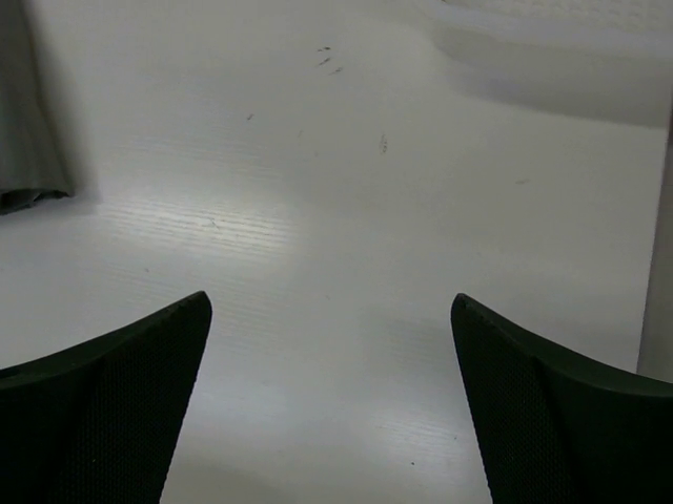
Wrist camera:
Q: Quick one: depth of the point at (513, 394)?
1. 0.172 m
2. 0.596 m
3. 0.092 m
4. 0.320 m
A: 3.
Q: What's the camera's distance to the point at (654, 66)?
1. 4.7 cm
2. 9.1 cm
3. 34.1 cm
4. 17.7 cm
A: 3.
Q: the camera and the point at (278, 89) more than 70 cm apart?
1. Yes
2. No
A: 2.
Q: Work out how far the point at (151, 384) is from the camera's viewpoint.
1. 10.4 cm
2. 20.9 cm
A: 1.
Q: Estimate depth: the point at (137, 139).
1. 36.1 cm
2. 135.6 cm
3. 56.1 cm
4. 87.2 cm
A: 1.
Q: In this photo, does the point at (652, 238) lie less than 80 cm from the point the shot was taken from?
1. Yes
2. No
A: 1.
